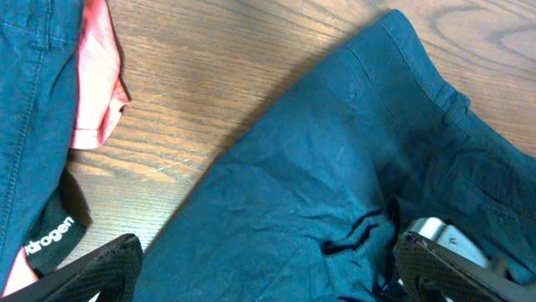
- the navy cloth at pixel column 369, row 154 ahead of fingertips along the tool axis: 21.9 cm
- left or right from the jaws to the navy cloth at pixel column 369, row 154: right
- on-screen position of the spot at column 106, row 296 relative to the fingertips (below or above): below
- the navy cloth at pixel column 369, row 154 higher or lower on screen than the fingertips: higher
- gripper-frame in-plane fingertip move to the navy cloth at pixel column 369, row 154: 11.9 cm to the right and 7.4 cm down
